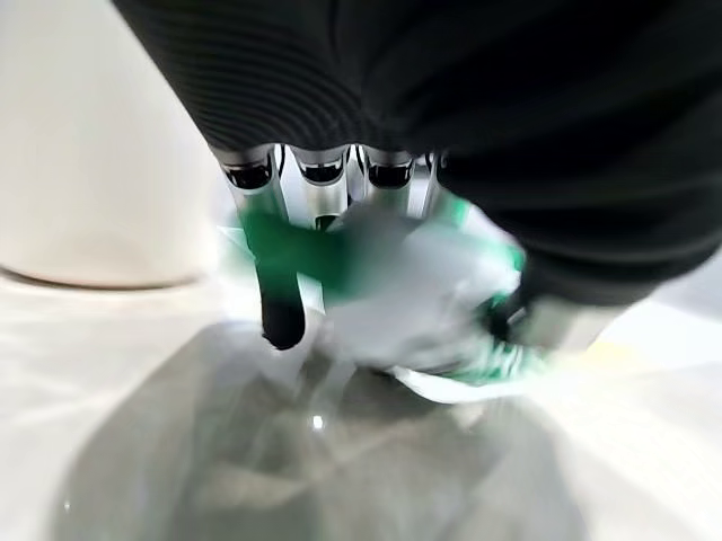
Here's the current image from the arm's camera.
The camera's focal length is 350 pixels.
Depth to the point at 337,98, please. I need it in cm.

roughly 6.1 centimeters

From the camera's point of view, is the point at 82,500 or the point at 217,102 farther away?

the point at 82,500

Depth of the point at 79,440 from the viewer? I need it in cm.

roughly 15.3 centimeters

